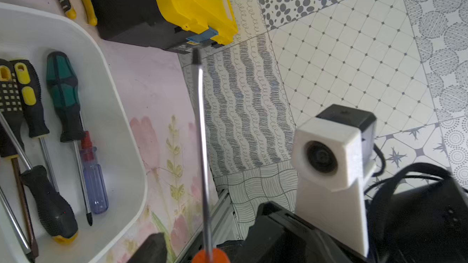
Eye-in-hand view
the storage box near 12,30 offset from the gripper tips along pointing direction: 19.8 centimetres
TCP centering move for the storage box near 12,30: left by 23.7 centimetres and up by 4.7 centimetres
